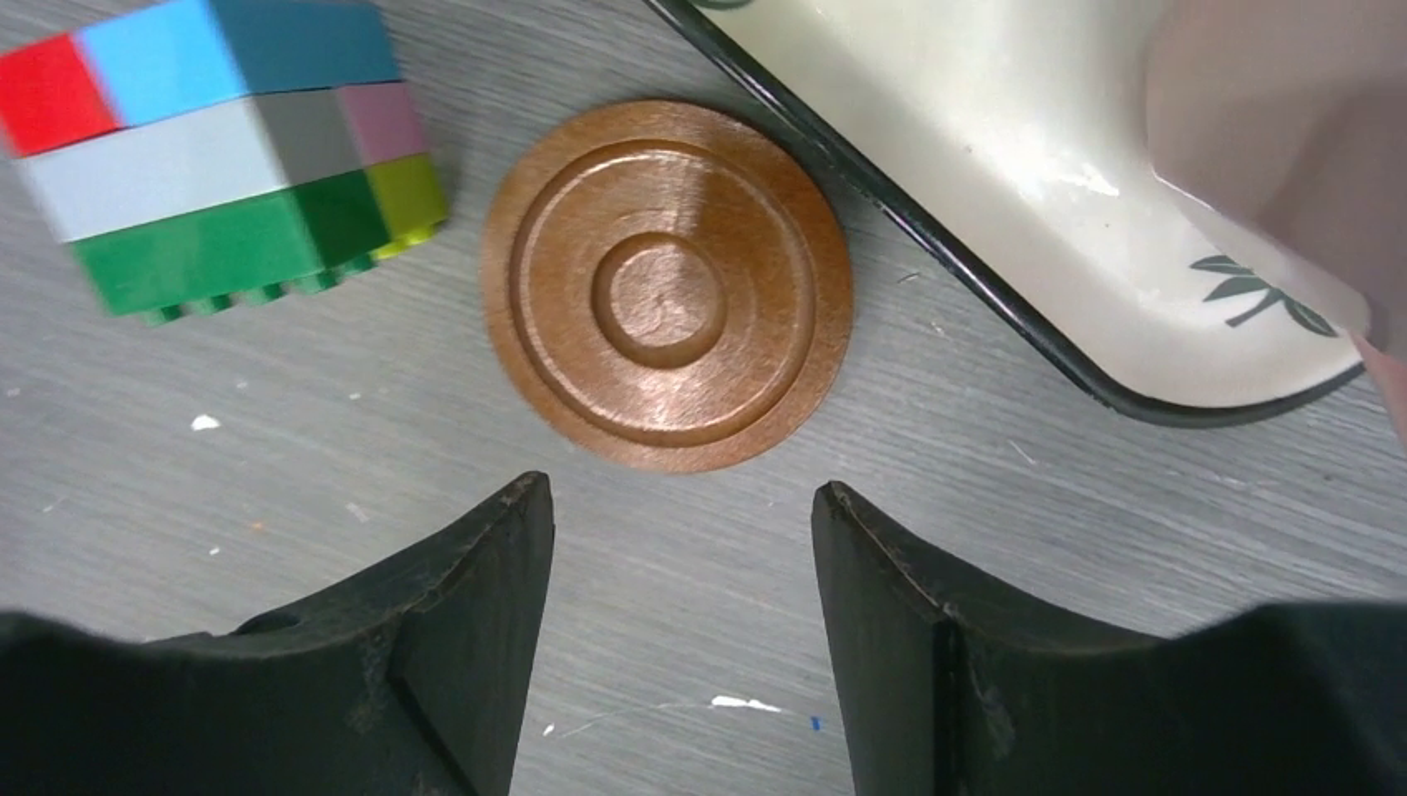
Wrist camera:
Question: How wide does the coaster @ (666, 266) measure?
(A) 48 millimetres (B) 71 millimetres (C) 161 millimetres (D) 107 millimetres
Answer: (D)

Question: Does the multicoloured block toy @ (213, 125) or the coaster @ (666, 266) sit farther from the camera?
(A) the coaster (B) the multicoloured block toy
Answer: (A)

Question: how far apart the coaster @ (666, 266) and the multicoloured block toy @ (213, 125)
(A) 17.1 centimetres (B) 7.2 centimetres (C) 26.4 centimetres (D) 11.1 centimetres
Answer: (D)

